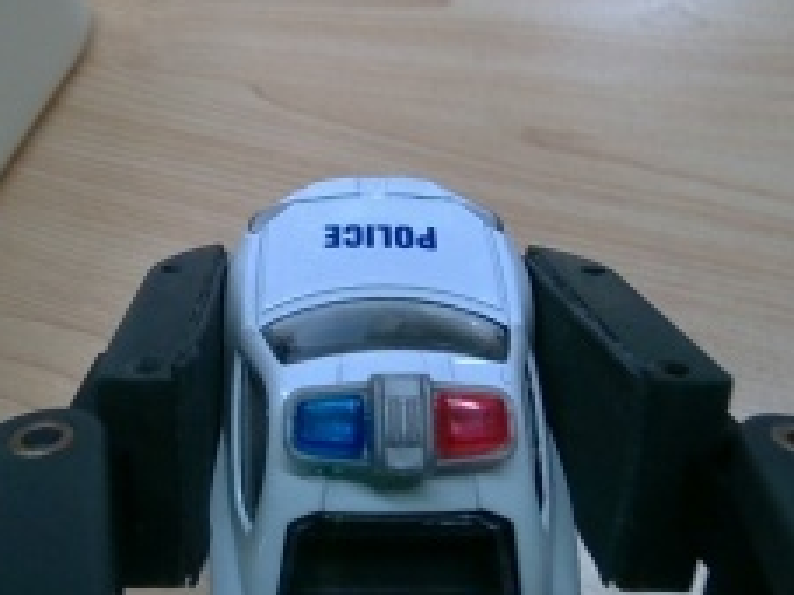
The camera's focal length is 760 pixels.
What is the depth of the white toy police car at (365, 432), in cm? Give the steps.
Physical span ≈ 3.6 cm
Edge pixels: (225, 432), (547, 432)
Span in pixels = 547 − 225 = 322 px
Distance from the camera = focal length × physical span ÷ span in pixels = 760 × 3.6 ÷ 322 = 8.5 cm
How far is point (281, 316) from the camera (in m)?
0.087
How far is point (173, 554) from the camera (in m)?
0.076
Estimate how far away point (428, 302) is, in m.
0.087
